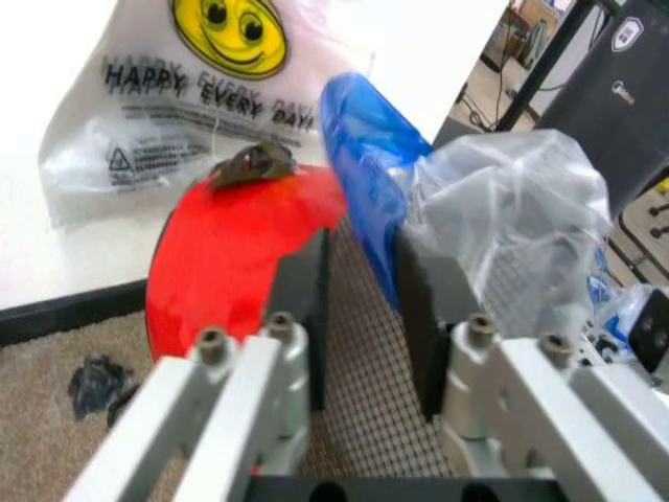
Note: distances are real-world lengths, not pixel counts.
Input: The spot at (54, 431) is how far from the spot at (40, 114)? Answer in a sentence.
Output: A straight line from the spot at (40, 114) to the spot at (54, 431) would be 29.0 cm long.
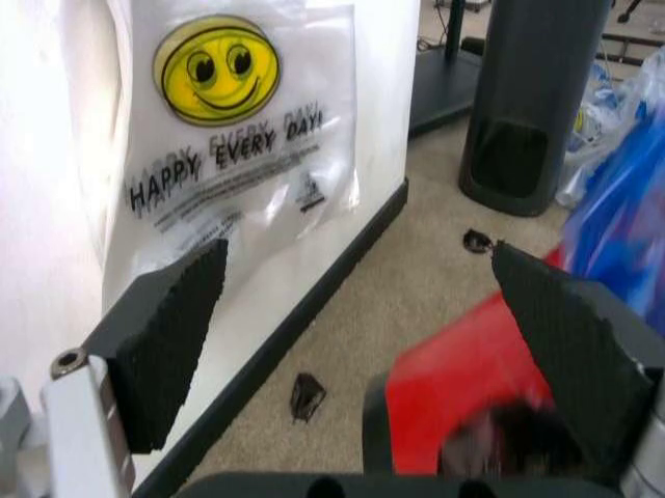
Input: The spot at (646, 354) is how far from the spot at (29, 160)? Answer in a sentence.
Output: A straight line from the spot at (29, 160) to the spot at (646, 354) would be 33.1 cm long.
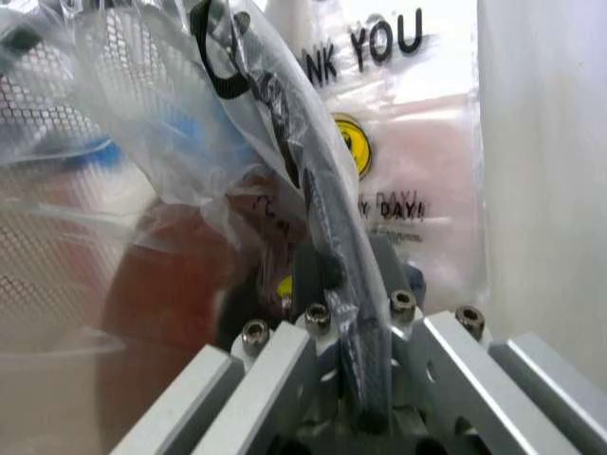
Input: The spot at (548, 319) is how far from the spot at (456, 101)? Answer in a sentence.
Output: A straight line from the spot at (456, 101) to the spot at (548, 319) would be 22.9 cm long.
